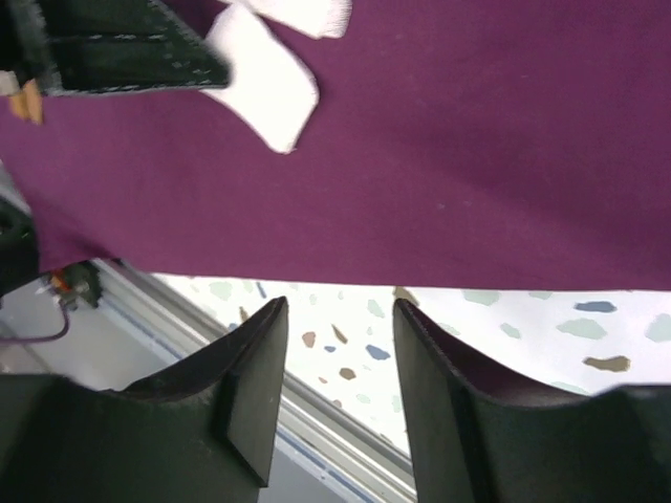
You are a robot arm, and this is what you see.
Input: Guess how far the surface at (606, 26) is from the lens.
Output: 14.2cm.
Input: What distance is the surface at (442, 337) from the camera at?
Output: 10.4cm.
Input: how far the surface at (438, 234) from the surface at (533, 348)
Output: 8.2cm.
